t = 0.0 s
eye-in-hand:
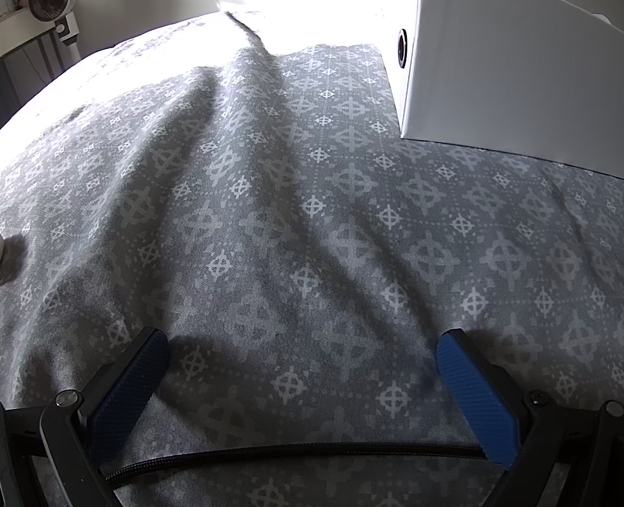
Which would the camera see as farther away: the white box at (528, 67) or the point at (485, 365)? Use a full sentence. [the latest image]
From the camera's viewpoint, the farther of the white box at (528, 67) and the point at (485, 365) is the white box at (528, 67).
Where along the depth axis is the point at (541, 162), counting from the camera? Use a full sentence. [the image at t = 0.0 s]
Seen from the camera, the point at (541, 162) lies at a depth of 15.6 centimeters.
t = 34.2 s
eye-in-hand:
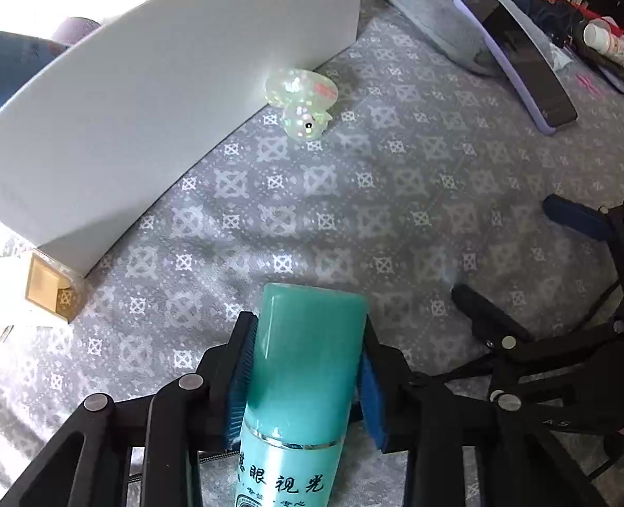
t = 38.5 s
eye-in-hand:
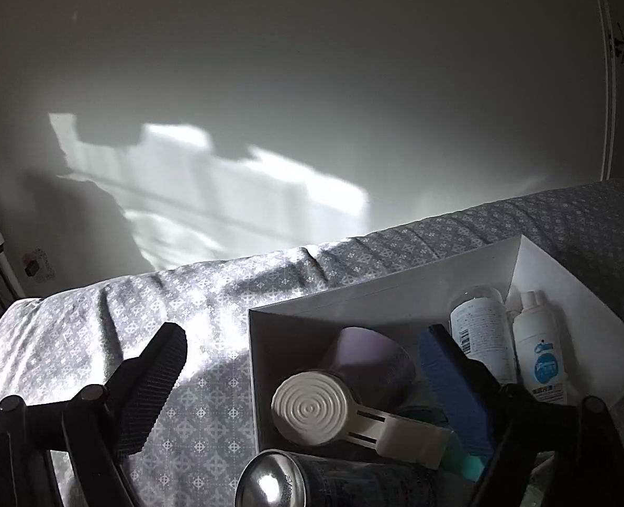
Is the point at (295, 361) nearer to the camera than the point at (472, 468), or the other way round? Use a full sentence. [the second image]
Between the point at (472, 468) and the point at (295, 361), the one that comes first in depth is the point at (295, 361).
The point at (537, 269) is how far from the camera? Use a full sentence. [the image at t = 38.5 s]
The z-distance from the camera to the point at (537, 269) is 27.2 centimeters.
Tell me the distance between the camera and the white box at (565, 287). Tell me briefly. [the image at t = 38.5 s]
The white box at (565, 287) sits 23.9 centimeters from the camera.
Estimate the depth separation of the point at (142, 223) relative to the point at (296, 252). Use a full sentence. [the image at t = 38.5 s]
The distance from the camera to the point at (142, 223) exceeds that to the point at (296, 252) by 51.6 centimeters.
